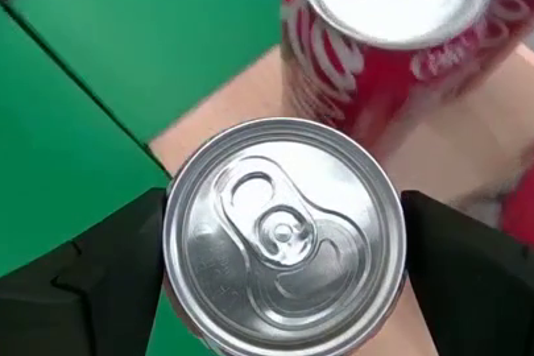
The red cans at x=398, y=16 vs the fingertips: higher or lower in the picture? Higher.
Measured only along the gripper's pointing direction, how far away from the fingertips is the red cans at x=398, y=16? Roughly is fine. 3 cm.
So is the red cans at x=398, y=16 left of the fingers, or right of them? Right.
